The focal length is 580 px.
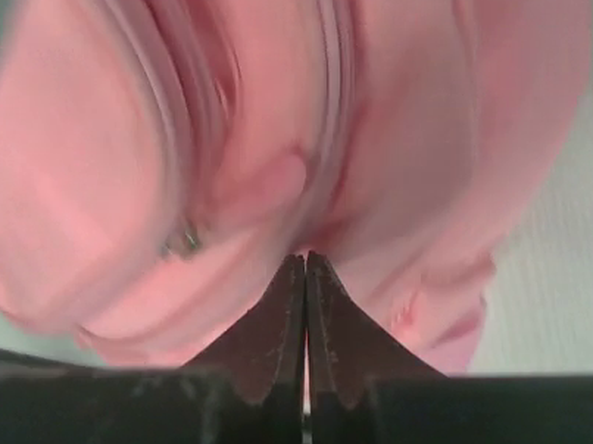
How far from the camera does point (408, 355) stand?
0.264 ft

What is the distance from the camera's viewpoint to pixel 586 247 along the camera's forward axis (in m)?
0.223

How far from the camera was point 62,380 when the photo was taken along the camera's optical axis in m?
0.034

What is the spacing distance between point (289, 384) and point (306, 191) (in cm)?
9.1

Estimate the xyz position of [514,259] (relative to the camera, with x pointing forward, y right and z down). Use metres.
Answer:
(0.242, 0.092, 0.016)

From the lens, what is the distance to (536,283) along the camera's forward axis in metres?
0.241

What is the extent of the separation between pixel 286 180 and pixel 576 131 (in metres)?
0.120

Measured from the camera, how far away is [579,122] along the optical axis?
20.7 cm

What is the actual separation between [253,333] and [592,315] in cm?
19.1

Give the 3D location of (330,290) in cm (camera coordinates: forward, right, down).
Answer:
(11.3, 0.7, 1.3)

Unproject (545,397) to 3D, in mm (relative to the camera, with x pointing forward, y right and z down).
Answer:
(32, 14, 10)

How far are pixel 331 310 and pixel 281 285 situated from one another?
0.018 meters

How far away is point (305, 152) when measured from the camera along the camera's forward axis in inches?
6.17

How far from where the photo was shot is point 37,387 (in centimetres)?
3.4

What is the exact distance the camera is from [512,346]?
25.9 cm

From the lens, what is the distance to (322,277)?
122 millimetres
